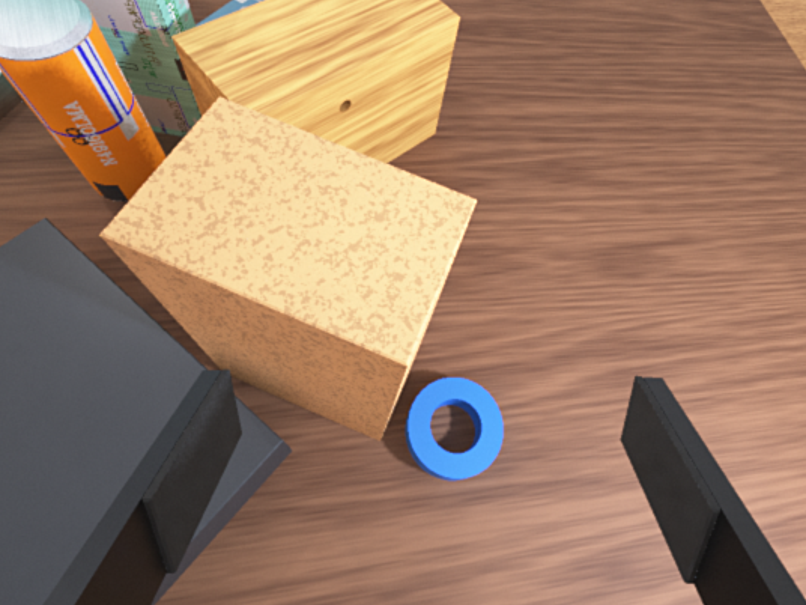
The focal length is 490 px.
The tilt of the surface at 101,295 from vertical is 90 degrees.
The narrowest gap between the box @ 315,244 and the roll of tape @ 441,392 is 1.0 cm.
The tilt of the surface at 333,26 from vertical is 90 degrees.
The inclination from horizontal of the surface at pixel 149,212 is 0 degrees.
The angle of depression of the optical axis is 67 degrees.
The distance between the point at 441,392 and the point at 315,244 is 17.2 cm.
